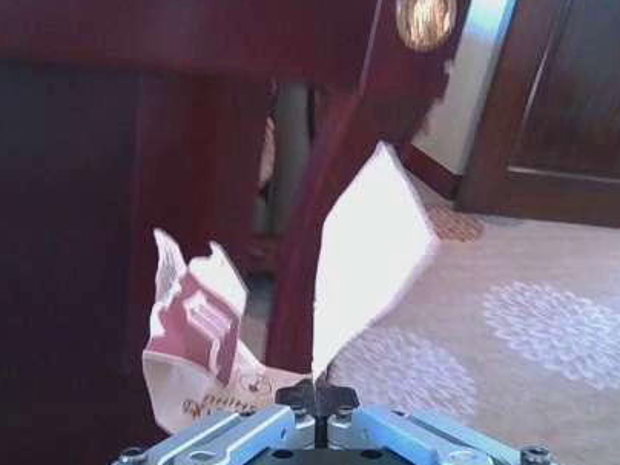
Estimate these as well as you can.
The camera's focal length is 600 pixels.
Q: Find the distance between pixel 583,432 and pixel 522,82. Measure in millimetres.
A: 1152 mm.
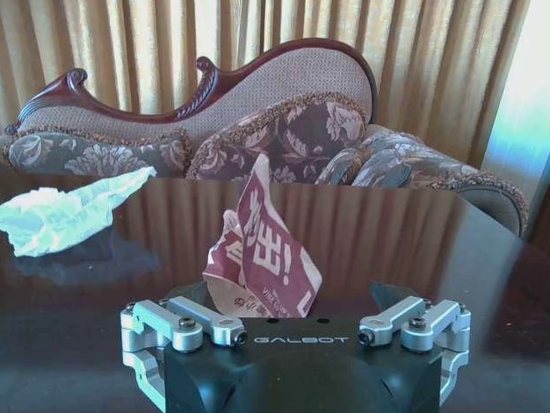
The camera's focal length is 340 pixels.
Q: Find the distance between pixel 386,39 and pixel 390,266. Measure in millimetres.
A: 2080 mm.
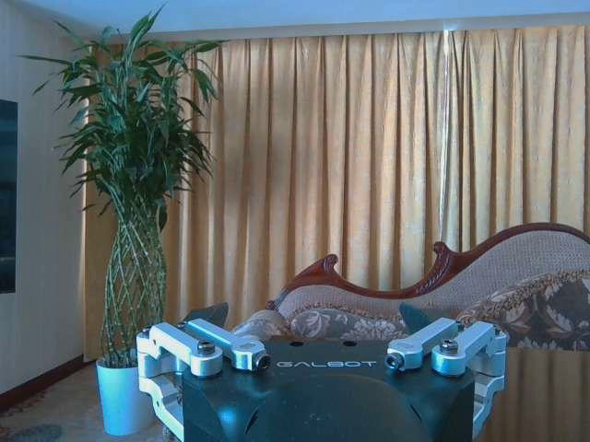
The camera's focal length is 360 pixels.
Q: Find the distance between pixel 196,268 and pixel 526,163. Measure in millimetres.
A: 2315 mm.
